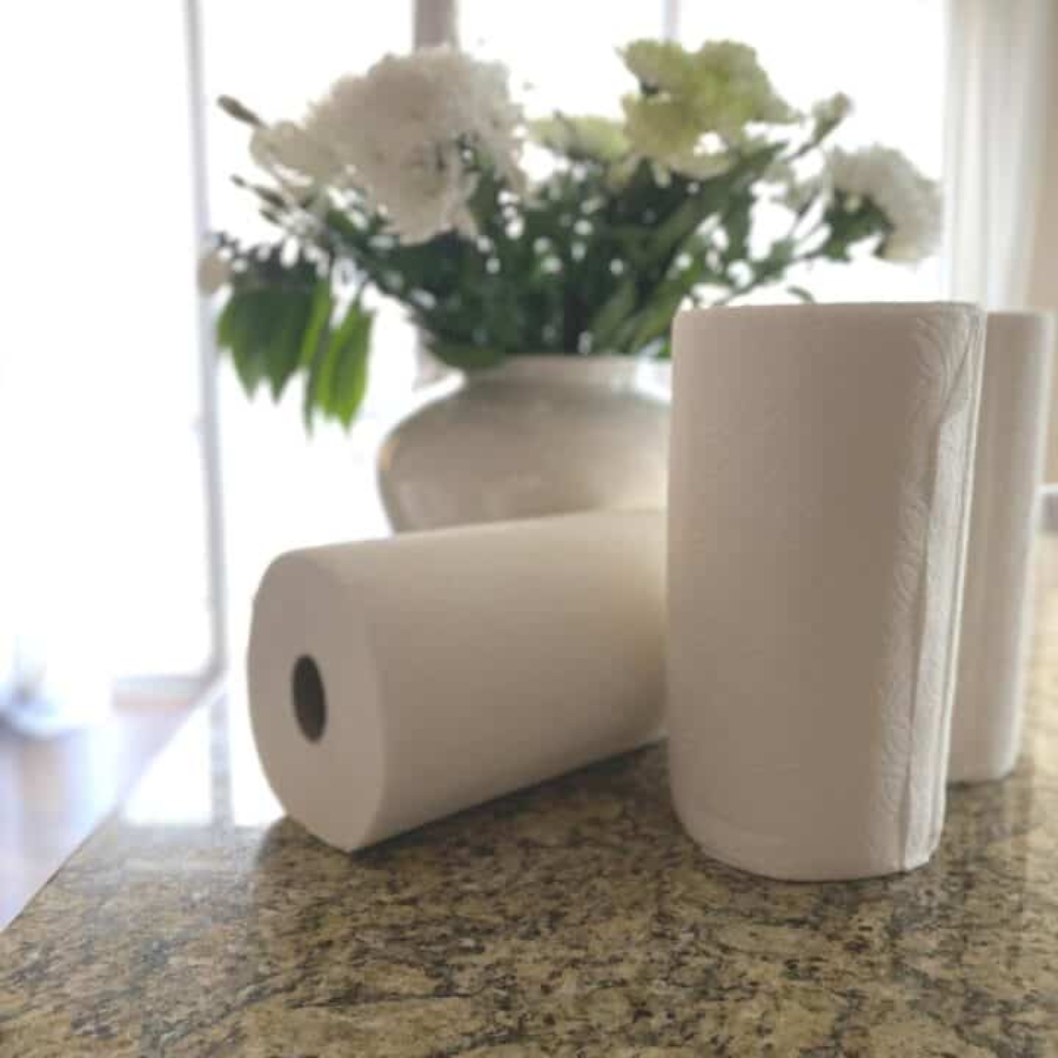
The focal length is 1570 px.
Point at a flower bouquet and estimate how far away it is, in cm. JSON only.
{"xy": [535, 216], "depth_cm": 97.4}
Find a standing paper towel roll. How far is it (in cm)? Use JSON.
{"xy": [817, 578], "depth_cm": 70.7}
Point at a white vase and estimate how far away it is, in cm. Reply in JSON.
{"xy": [531, 444], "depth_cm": 97.9}
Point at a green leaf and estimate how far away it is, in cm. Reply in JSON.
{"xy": [338, 369], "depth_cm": 111.7}
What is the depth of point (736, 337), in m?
0.706
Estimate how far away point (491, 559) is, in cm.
78.9
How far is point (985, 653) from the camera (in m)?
0.814
